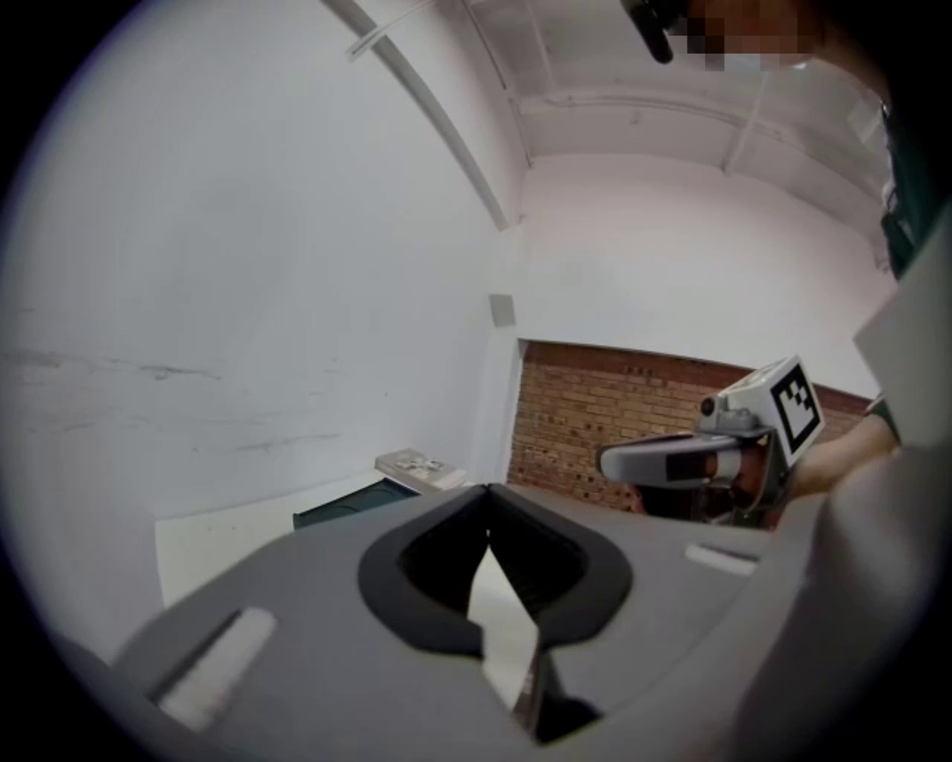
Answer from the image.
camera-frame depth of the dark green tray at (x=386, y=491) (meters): 0.464
